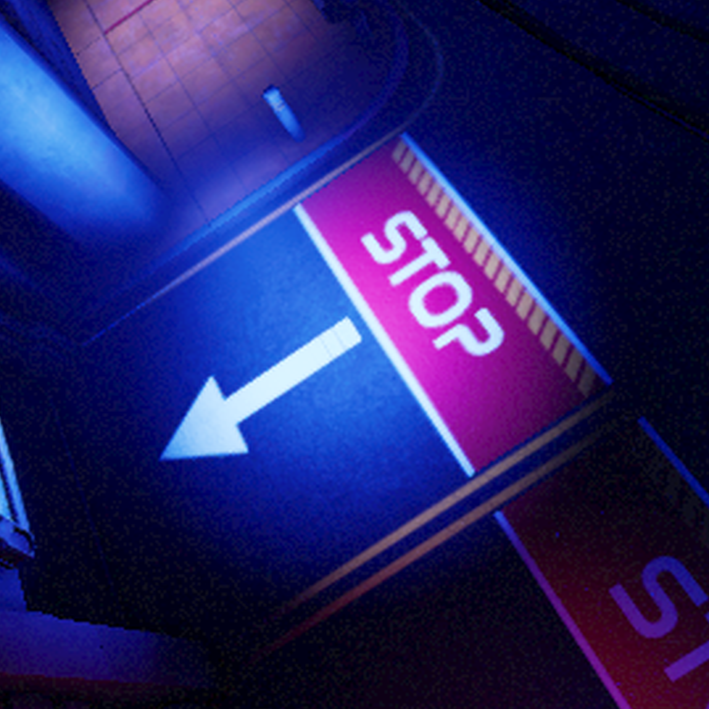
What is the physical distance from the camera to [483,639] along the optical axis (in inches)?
353

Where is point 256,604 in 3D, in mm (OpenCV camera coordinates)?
(-1126, 2672, 9771)

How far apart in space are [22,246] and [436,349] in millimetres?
6337

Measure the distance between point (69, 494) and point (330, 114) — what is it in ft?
20.1

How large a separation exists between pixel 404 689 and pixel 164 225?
6.63m

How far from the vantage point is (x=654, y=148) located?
33.3 feet

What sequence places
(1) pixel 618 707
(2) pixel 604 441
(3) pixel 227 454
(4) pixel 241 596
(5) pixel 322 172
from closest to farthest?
(1) pixel 618 707
(2) pixel 604 441
(4) pixel 241 596
(3) pixel 227 454
(5) pixel 322 172

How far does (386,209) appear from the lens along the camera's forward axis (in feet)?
36.1

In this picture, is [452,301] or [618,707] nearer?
[618,707]

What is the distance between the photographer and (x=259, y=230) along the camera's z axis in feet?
37.7

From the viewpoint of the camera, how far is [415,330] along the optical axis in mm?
10305

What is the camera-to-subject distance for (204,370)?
36.1ft

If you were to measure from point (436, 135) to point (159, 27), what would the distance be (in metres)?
5.52

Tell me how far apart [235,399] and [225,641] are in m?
2.74

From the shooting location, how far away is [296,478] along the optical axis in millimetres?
10125

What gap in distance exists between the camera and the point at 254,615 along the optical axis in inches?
383

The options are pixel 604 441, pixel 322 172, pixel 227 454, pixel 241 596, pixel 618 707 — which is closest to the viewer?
pixel 618 707

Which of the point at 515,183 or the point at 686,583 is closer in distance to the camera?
the point at 686,583

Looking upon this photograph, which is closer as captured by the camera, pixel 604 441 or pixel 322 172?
pixel 604 441

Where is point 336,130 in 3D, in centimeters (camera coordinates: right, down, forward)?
(-28, -317, 1146)

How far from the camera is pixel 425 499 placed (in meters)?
9.60

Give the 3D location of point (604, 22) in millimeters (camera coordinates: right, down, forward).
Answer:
(3298, -4452, 10971)

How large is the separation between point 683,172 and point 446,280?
2995 millimetres
